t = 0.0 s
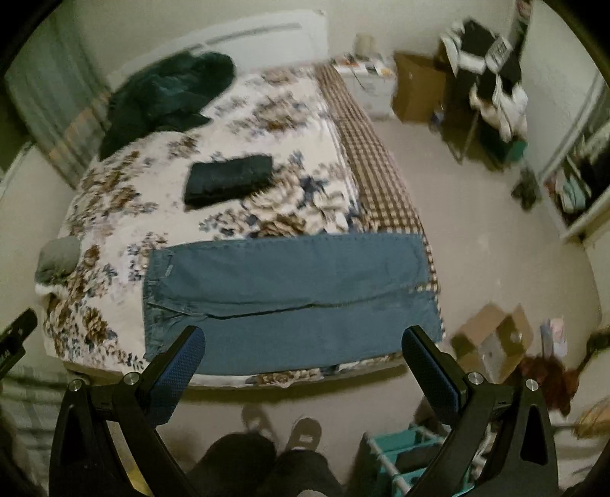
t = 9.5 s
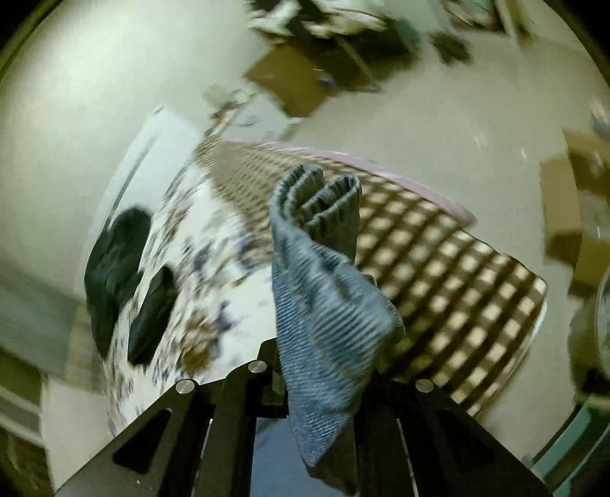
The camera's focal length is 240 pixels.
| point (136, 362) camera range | 70.0 cm. |
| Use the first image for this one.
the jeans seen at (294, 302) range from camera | 53.6 cm. |
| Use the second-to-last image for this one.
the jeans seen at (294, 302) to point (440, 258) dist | 92.2 cm. |
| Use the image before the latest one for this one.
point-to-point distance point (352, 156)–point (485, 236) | 106.2 cm. |
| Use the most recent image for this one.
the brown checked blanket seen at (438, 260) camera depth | 30.8 cm. |
